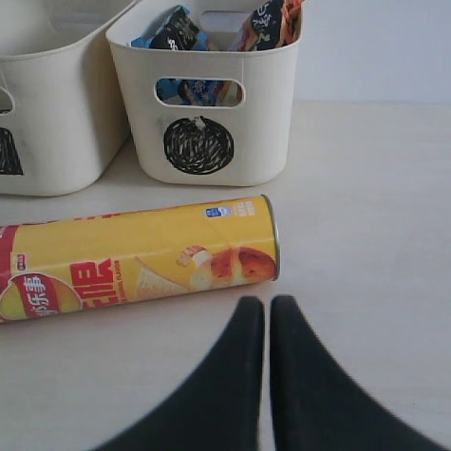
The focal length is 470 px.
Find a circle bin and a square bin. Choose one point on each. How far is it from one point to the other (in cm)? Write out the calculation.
Circle bin: at (251, 130), depth ≈ 43.7 cm
Square bin: at (50, 125), depth ≈ 41.6 cm
Gap in the image plane ≈ 17.5 cm
Depth gap = 43.7 − 41.6 = 2.1 cm
Distance = √(gap in the image plane² + depth gap²) = √(17.5² + 2.1²) = 17.6 cm
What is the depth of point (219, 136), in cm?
43.9
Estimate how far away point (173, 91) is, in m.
0.50
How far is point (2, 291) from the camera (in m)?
0.30
